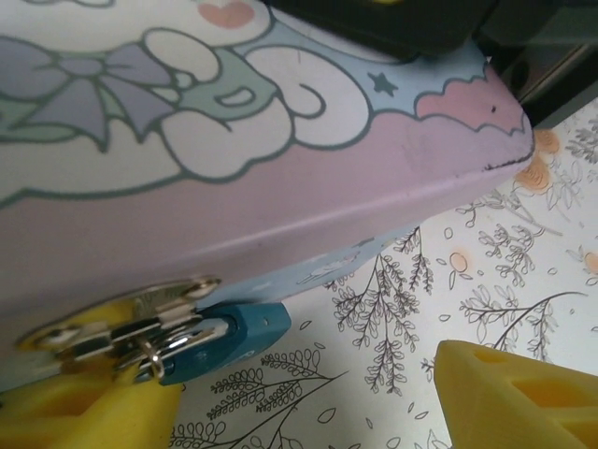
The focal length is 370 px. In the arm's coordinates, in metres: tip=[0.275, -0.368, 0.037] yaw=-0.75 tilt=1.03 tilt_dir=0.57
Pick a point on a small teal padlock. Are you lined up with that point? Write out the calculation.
Small teal padlock: pixel (234, 337)
Spot straight below the gripper: (284, 370)
Offset right in the picture ≈ -0.022 m
Offset up in the picture ≈ 0.000 m
Picture right, in the arm's axes = (cos(yaw), sin(yaw)) = (cos(-0.75), sin(-0.75)) = (0.732, -0.682)
Picture up, in the arm's axes = (-sin(yaw), cos(yaw)) = (0.682, 0.732)
Move = offset right · picture right + offset up · picture up = -0.022 · (0.732, -0.682) + 0.000 · (0.682, 0.732) = (-0.016, 0.015) m
Goal = tip + move = (0.275, -0.368) + (-0.016, 0.015) = (0.259, -0.353) m
Length of the move = √((-0.016)² + 0.015²) = 0.022 m
Lined up (within 0.02 m)? 0.022 ≥ 0.02, so no
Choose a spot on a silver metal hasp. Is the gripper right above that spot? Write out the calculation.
Silver metal hasp: pixel (141, 323)
Spot straight below the gripper: (284, 370)
Offset right in the picture ≈ -0.040 m
Offset up in the picture ≈ -0.002 m
Picture right, in the arm's axes = (cos(yaw), sin(yaw)) = (cos(-0.75), sin(-0.75)) = (0.732, -0.682)
Picture up, in the arm's axes = (-sin(yaw), cos(yaw)) = (0.682, 0.732)
Move = offset right · picture right + offset up · picture up = -0.040 · (0.732, -0.682) + (-0.002) · (0.682, 0.732) = (-0.031, 0.026) m
Goal = tip + move = (0.275, -0.368) + (-0.031, 0.026) = (0.244, -0.342) m
Length of the move = √((-0.031)² + 0.026²) = 0.040 m
Lined up (within 0.02 m)? 0.040 ≥ 0.02, so no
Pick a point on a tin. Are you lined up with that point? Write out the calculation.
Tin: pixel (280, 187)
Spot straight below the gripper: (284, 370)
Offset right in the picture ≈ -0.026 m
Offset up in the picture ≈ 0.010 m
Picture right, in the arm's axes = (cos(yaw), sin(yaw)) = (cos(-0.75), sin(-0.75)) = (0.732, -0.682)
Picture up, in the arm's axes = (-sin(yaw), cos(yaw)) = (0.682, 0.732)
Move = offset right · picture right + offset up · picture up = -0.026 · (0.732, -0.682) + 0.010 · (0.682, 0.732) = (-0.012, 0.025) m
Goal = tip + move = (0.275, -0.368) + (-0.012, 0.025) = (0.263, -0.343) m
Length of the move = √((-0.012)² + 0.025²) = 0.028 m
Lined up (within 0.02 m)? 0.028 ≥ 0.02, so no
